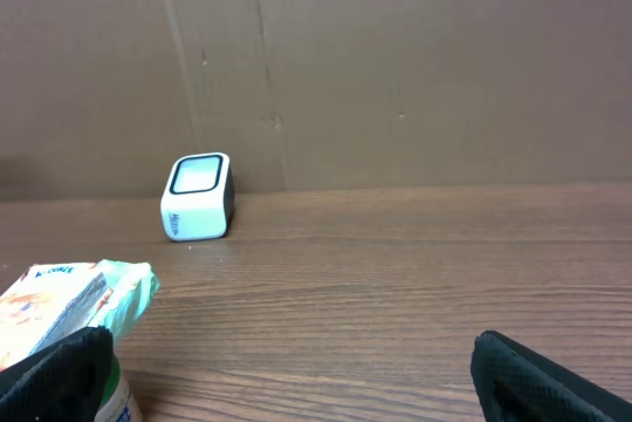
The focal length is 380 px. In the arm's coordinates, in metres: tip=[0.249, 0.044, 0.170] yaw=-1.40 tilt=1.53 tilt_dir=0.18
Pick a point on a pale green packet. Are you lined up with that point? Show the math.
Pale green packet: pixel (134, 283)
Going straight down, the gripper lands: below the image
Gap right in the image ~ -0.120 m
Gap up in the image ~ 0.139 m
Image right, in the arm's axes = (cos(yaw), sin(yaw)) = (cos(-1.40), sin(-1.40)) = (0.170, -0.985)
Image up, in the arm's axes = (-sin(yaw), cos(yaw)) = (0.985, 0.170)
Move = gap right * image right + gap up * image up = -0.120 * (0.170, -0.985) + 0.139 * (0.985, 0.170) = (0.117, 0.142) m
New position = tip + move = (0.249, 0.044) + (0.117, 0.142) = (0.366, 0.186) m
Length of the move = sqrt(0.117**2 + 0.142**2) = 0.184 m
Lined up (within 0.02 m)? 0.184 >= 0.02, so no
